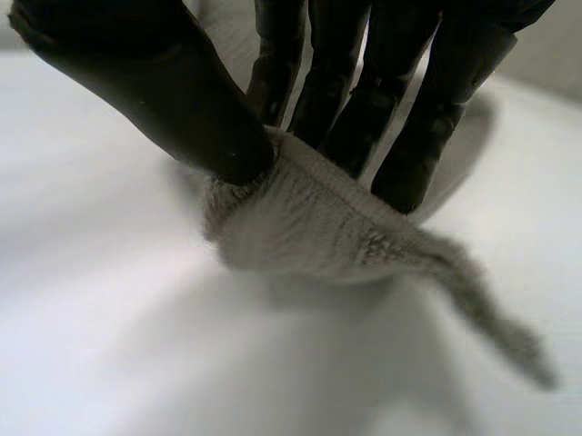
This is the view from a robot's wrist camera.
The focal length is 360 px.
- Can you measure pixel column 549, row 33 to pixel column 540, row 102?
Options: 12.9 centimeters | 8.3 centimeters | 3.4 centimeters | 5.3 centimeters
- 12.9 centimeters
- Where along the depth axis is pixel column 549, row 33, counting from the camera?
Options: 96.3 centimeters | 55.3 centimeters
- 55.3 centimeters
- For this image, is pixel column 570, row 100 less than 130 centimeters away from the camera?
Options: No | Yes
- Yes
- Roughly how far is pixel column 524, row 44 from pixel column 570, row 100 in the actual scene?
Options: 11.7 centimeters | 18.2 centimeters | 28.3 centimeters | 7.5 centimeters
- 11.7 centimeters
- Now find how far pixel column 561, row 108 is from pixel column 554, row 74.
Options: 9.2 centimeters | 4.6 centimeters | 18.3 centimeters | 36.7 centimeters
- 9.2 centimeters
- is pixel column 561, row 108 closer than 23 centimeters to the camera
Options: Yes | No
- No
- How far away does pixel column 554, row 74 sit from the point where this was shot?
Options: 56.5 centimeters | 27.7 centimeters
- 56.5 centimeters
